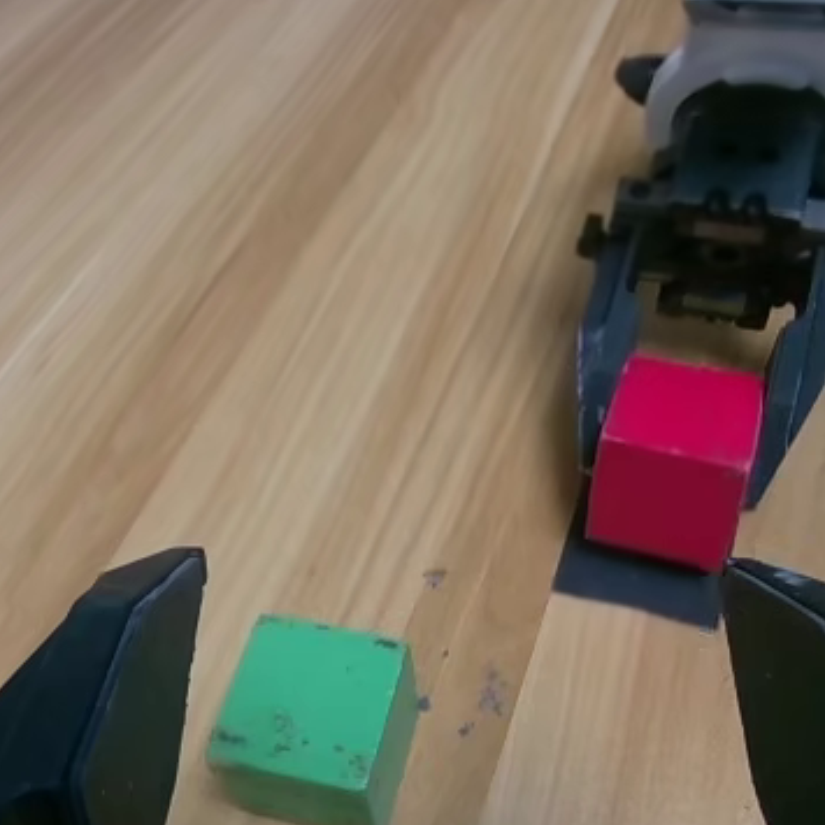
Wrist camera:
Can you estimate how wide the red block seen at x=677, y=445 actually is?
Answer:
approx. 3.9 cm
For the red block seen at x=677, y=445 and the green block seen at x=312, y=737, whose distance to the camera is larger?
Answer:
the red block
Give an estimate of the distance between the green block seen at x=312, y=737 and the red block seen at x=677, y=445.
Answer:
approx. 12.2 cm
